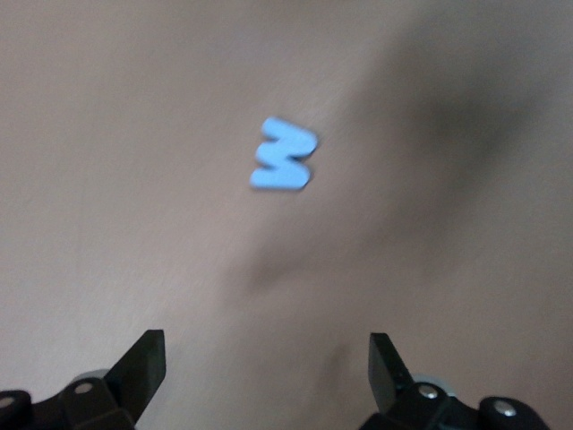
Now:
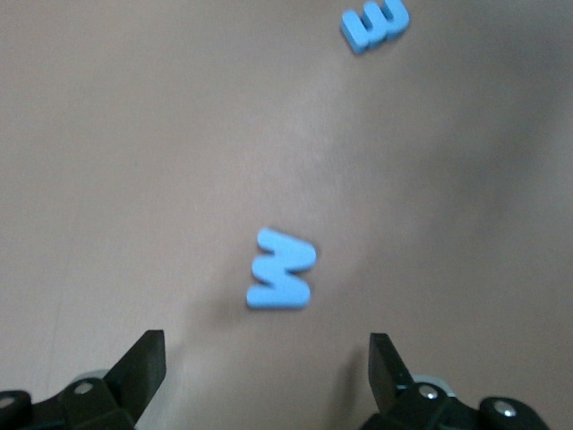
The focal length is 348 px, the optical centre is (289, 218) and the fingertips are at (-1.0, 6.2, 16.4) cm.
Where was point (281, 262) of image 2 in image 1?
[284, 148]
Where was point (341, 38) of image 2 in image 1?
out of view
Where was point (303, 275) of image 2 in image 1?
[304, 160]
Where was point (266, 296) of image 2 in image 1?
[269, 177]
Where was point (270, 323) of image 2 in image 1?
[272, 203]
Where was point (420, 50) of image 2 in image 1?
out of view
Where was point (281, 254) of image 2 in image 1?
[284, 142]
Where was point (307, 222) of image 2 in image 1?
[310, 114]
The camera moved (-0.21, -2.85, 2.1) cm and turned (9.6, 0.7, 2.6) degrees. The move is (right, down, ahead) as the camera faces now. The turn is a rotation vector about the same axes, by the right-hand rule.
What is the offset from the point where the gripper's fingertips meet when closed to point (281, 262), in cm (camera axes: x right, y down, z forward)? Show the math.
Same point in image 1: (284, 148)
Lens distortion: small
Corrected for the turn = (284, 148) rotated by (-9.6, -0.7, -2.6) degrees = (278, 208)
Disparity in y = 208 - 262 = -54 px
Pixels from centre = 208 - 218 = -10 px
Depth = (focal length × move down - pixels from centre × move ahead) / disparity = (348 × (-2.85) - (-10) × 2.1) / (-54) = (-991.8 - (-21)) / (-54) = -970.8 / (-54) = 18.0 cm
Right of the camera = (x - centre x) × depth / focal length = (281 - 289) × 18.0 / 348 = -0.4 cm
Down from the camera = (y - centre y) × depth / focal length = (262 - 218) × 18.0 / 348 = 2.3 cm
Offset = (right, down, depth) - fingertips = (-0.4, 2.3, 18.0) - (-1.0, 6.2, 16.4) = (0.6, -3.9, 1.6) cm
If I closed now, would that point be between the fingertips? no
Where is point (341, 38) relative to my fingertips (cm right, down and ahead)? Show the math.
Same point in image 1: out of view, so can't triangulate
Depth ≈ 20.7 cm
Right of the camera = (x - centre x) × depth / focal length = (341 - 289) × 20.7 / 348 = 3.1 cm
Down from the camera = (y - centre y) × depth / focal length = (38 - 218) × 20.7 / 348 = -10.7 cm
Offset = (right, down, depth) - fingertips = (3.1, -10.7, 20.7) - (-1.0, 6.2, 16.4) = (4.1, -16.9, 4.3) cm
If I closed now, would that point be between the fingertips? no
